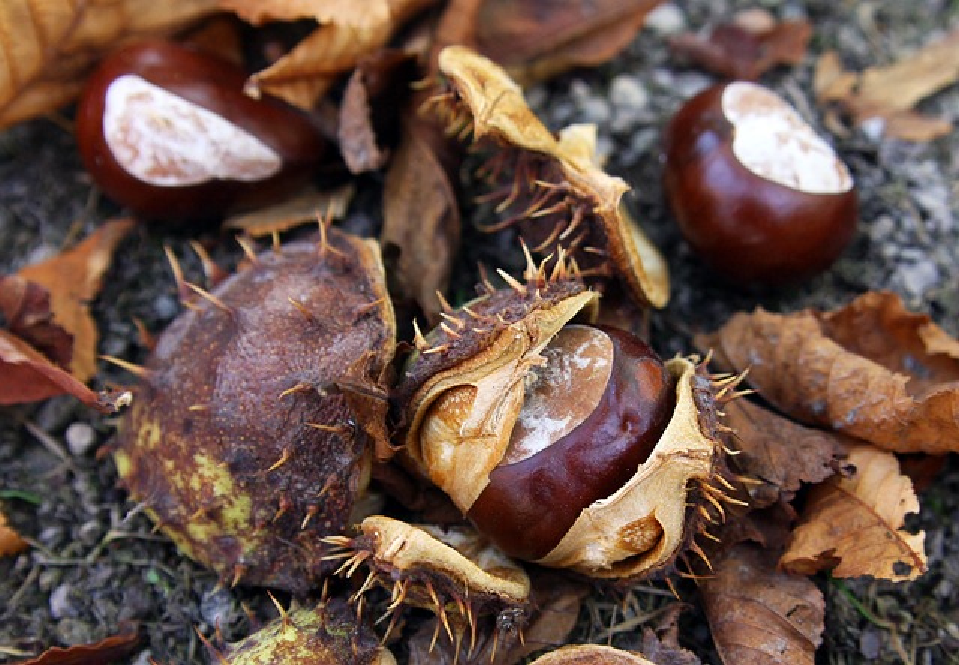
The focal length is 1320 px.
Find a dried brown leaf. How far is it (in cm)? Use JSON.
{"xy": [421, 214], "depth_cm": 20.9}
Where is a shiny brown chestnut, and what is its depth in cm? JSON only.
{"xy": [188, 134], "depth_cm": 20.4}
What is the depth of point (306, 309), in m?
0.18
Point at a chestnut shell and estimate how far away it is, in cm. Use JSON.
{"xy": [265, 412], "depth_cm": 17.8}
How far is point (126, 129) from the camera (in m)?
0.20
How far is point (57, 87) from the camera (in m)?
0.22
